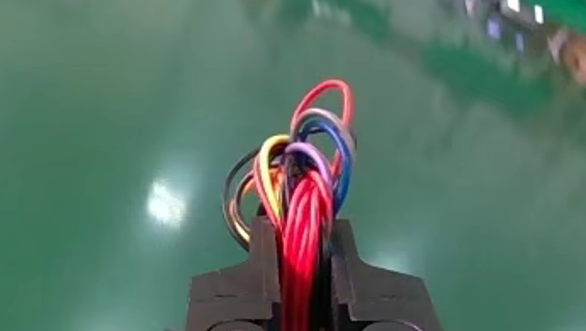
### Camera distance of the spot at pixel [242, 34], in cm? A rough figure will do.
Approx. 371 centimetres

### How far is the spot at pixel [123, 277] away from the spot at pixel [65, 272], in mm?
Approx. 166 millimetres

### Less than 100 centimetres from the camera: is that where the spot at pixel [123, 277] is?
No

